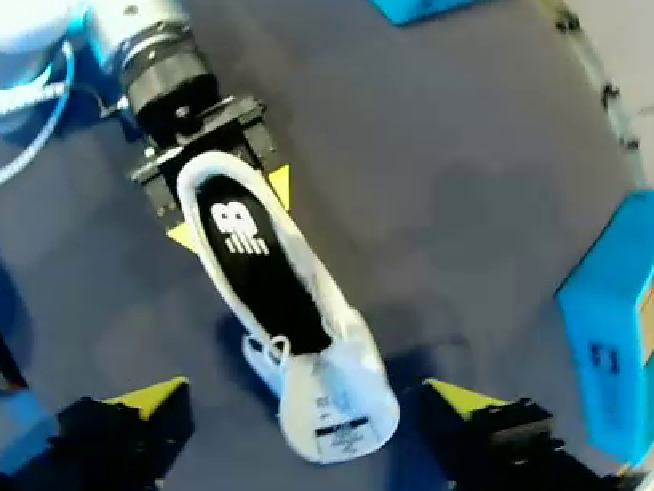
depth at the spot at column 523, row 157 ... 15.0 inches.
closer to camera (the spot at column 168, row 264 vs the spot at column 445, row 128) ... The spot at column 168, row 264.
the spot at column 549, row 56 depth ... 15.7 inches.
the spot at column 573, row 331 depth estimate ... 14.9 inches.
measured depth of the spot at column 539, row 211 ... 15.1 inches.
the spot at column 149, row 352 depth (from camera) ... 12.0 inches.
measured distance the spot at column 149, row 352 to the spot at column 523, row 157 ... 20.0 inches.
